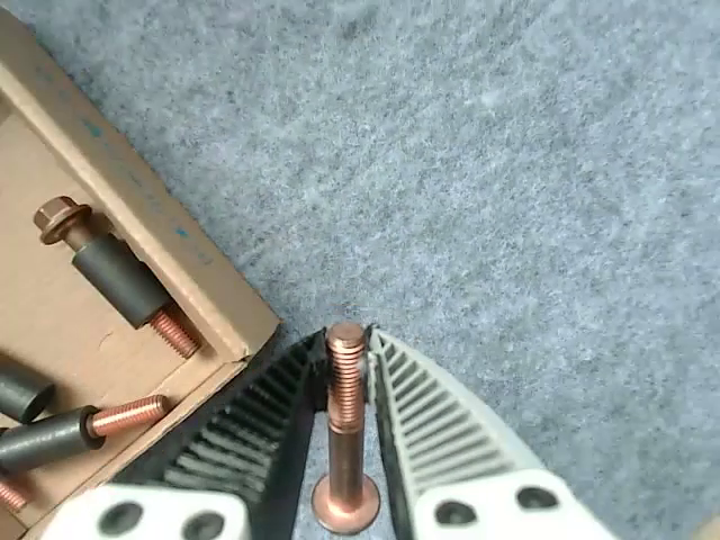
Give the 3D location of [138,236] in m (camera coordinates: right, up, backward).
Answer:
(-0.063, 0.009, -0.144)

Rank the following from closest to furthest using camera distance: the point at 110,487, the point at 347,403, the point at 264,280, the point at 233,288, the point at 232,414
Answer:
the point at 110,487, the point at 232,414, the point at 347,403, the point at 233,288, the point at 264,280

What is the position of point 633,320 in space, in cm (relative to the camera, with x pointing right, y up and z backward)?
(10.7, -2.0, -20.0)

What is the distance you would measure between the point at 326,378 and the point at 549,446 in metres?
0.128

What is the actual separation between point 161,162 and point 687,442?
23.7 centimetres

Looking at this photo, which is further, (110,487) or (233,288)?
(233,288)

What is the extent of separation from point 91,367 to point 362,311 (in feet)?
0.362

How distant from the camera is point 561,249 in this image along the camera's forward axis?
197 millimetres

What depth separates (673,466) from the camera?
0.208 metres

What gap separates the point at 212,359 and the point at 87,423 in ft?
0.168

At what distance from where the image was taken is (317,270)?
0.199m

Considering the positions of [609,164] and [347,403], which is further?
[609,164]

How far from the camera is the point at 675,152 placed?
0.190 m

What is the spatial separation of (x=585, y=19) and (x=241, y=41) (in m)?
0.125

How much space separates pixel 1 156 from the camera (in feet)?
0.631

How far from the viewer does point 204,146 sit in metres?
0.193

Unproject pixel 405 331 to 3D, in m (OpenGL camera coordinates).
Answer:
(0.018, -0.024, -0.201)

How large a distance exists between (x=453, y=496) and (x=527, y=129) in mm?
151

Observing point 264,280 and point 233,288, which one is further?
point 264,280

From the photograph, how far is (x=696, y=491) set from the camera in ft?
0.686

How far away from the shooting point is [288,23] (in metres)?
0.185

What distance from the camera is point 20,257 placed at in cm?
19.8

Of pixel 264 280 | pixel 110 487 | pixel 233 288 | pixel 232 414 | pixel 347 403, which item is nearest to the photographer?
pixel 110 487
